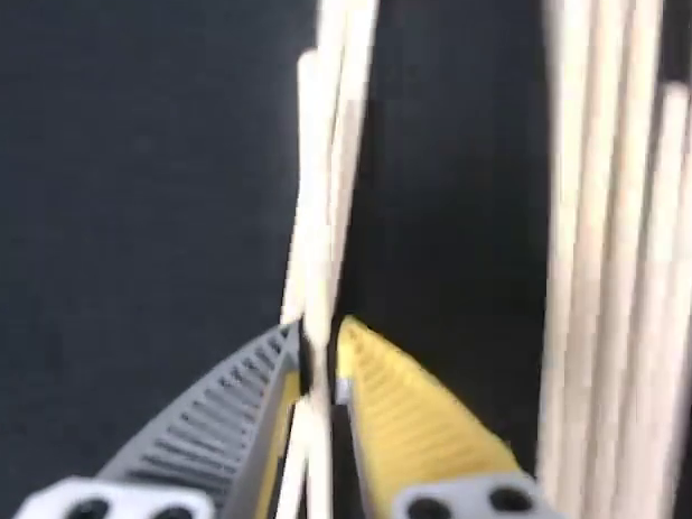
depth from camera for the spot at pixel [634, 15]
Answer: about 105 millimetres
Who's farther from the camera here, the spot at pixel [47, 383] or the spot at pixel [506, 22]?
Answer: the spot at pixel [47, 383]
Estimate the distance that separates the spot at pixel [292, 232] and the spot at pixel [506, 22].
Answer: about 65 millimetres
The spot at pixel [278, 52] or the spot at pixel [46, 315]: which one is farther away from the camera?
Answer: the spot at pixel [46, 315]
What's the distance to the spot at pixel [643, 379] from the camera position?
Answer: about 124 millimetres
